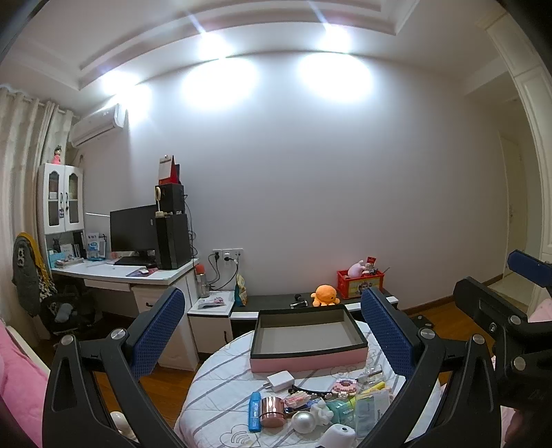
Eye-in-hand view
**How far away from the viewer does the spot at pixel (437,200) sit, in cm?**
The spot at pixel (437,200) is at a depth of 151.5 cm.

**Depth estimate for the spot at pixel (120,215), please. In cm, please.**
The spot at pixel (120,215) has a depth from the camera of 148.7 cm.

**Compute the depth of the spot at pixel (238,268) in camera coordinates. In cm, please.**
The spot at pixel (238,268) lies at roughly 162.4 cm from the camera.

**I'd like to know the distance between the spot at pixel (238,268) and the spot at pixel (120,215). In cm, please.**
The spot at pixel (238,268) and the spot at pixel (120,215) are 111.7 cm apart.

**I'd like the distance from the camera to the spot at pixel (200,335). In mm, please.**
The distance from the camera to the spot at pixel (200,335) is 1291 mm.

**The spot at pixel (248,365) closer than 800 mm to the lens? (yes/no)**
yes

